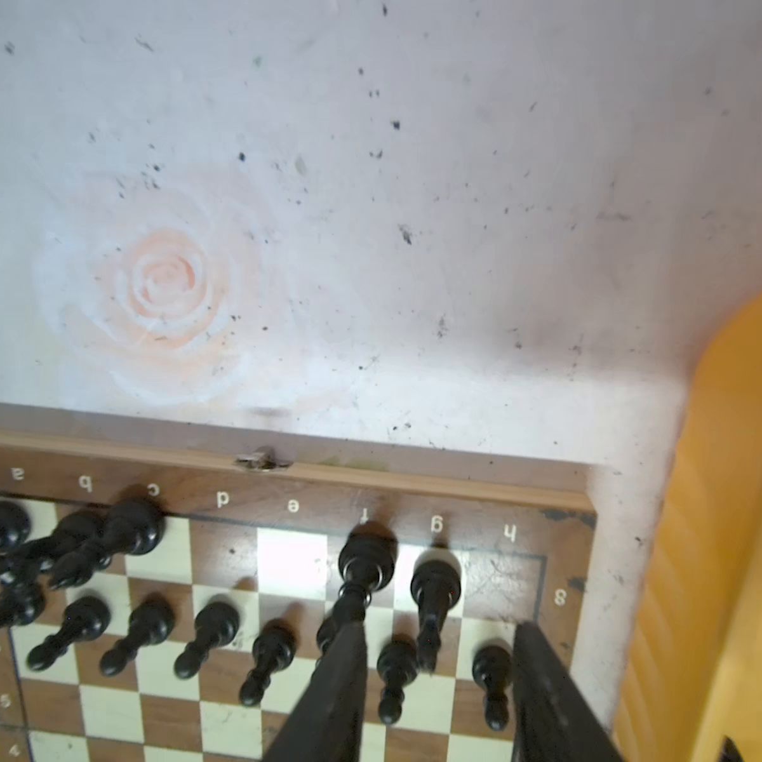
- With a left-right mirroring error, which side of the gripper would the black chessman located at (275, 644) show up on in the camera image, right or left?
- right
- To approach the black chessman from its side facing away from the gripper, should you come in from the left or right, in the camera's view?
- left
